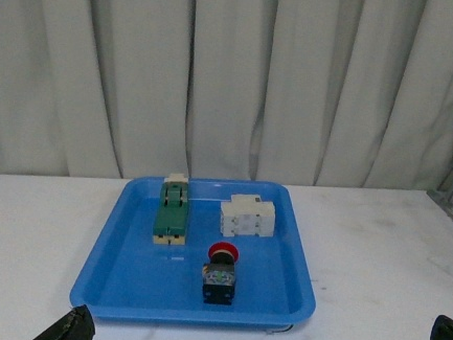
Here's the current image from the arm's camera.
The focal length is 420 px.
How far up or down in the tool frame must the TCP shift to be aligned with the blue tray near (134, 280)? 25.0 centimetres down
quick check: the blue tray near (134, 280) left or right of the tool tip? left
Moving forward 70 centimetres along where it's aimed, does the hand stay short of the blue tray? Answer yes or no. no
